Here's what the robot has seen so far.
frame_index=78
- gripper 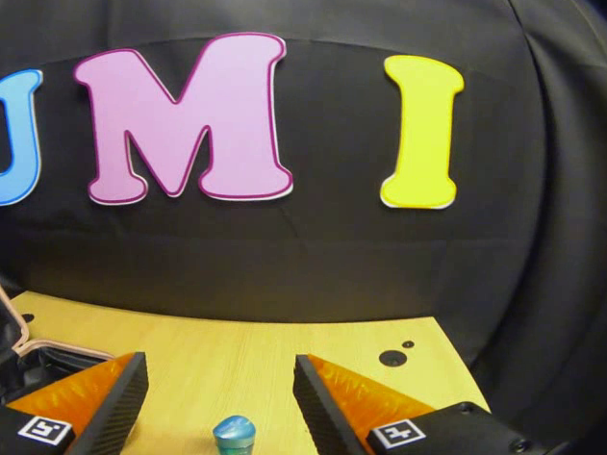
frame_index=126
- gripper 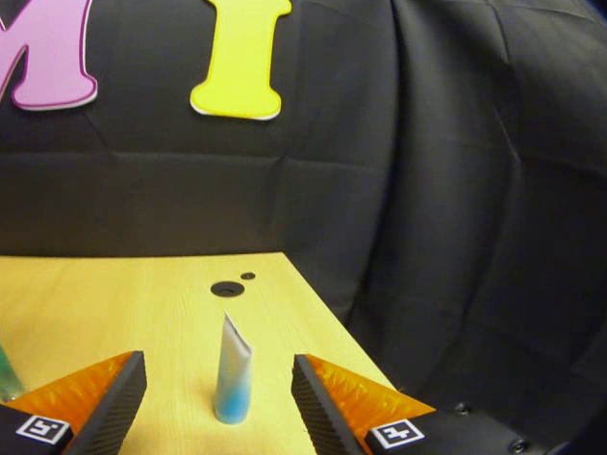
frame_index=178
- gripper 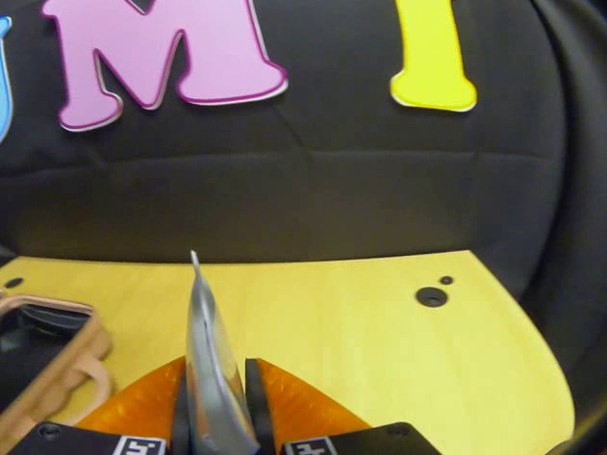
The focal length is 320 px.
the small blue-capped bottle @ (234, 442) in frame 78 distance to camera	22.5 centimetres
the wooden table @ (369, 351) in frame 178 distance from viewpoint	36.3 centimetres
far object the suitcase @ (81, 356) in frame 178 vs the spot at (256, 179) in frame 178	the spot at (256, 179) in frame 178
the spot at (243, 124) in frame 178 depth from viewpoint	40.6 centimetres
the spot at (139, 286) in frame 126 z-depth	44.2 centimetres
